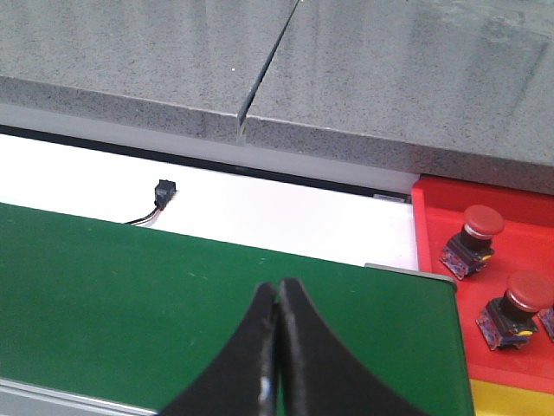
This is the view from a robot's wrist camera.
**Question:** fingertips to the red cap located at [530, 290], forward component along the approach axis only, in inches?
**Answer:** 8.2

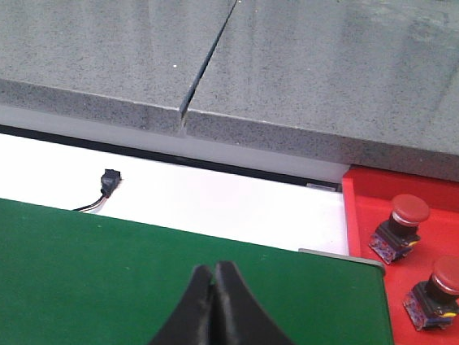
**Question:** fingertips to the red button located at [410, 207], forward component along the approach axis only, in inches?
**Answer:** 11.1

